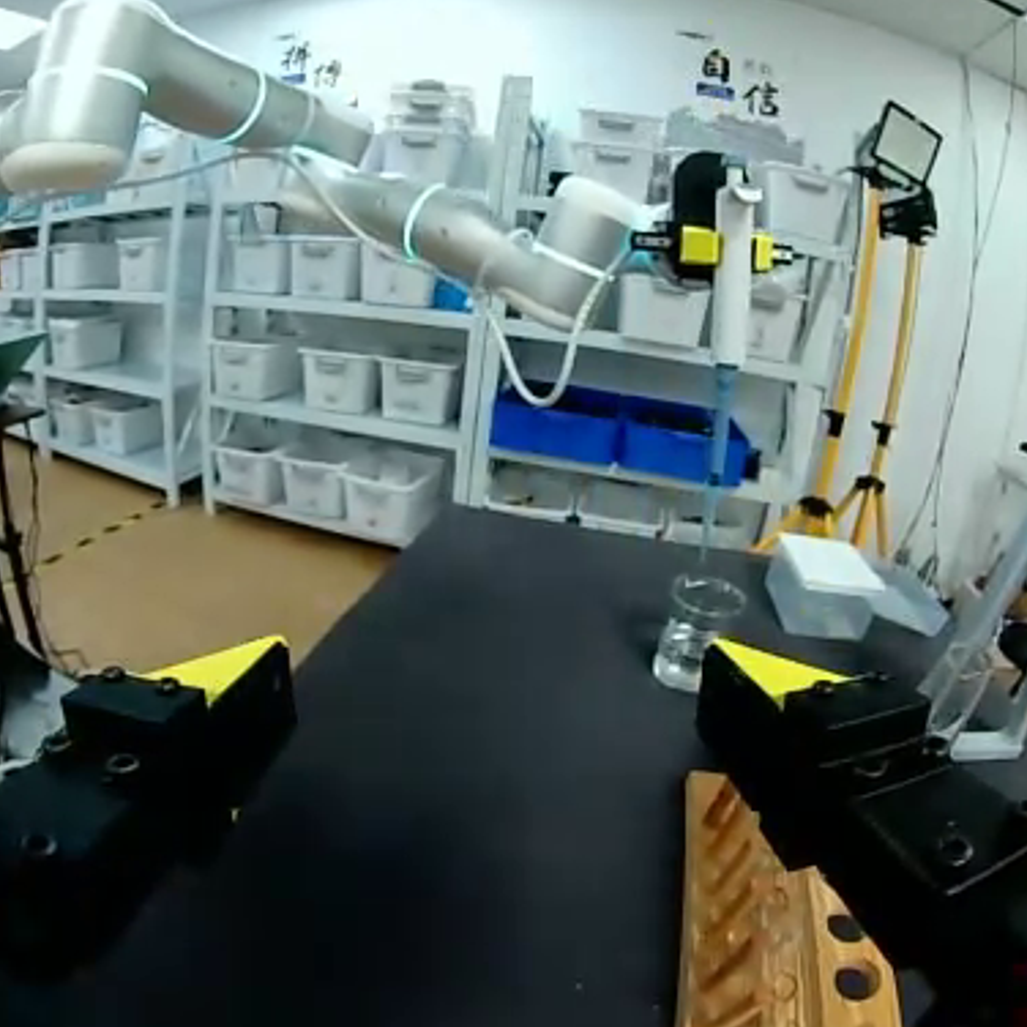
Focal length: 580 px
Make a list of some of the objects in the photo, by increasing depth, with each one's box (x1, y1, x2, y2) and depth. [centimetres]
1. glass beaker: [653, 574, 746, 694], 43.7 cm
2. white storage bin: [757, 164, 847, 243], 155.3 cm
3. white storage bin: [617, 273, 710, 347], 168.6 cm
4. white storage bin: [579, 109, 664, 150], 172.4 cm
5. white storage bin: [574, 139, 656, 202], 173.6 cm
6. blue plastic bin: [617, 396, 751, 486], 176.0 cm
7. blue plastic bin: [492, 388, 623, 464], 182.8 cm
8. white storage bin: [361, 246, 437, 309], 188.2 cm
9. white storage bin: [290, 238, 361, 300], 196.9 cm
10. white storage bin: [377, 355, 462, 426], 203.3 cm
11. white storage bin: [344, 448, 442, 544], 205.1 cm
12. white storage bin: [232, 232, 292, 295], 205.9 cm
13. white storage bin: [300, 347, 380, 415], 206.2 cm
14. white storage bin: [213, 339, 300, 402], 209.7 cm
15. white storage bin: [579, 481, 666, 538], 210.6 cm
16. white storage bin: [49, 243, 120, 290], 223.1 cm
17. white storage bin: [46, 317, 123, 369], 239.4 cm
18. white storage bin: [87, 396, 161, 456], 245.5 cm

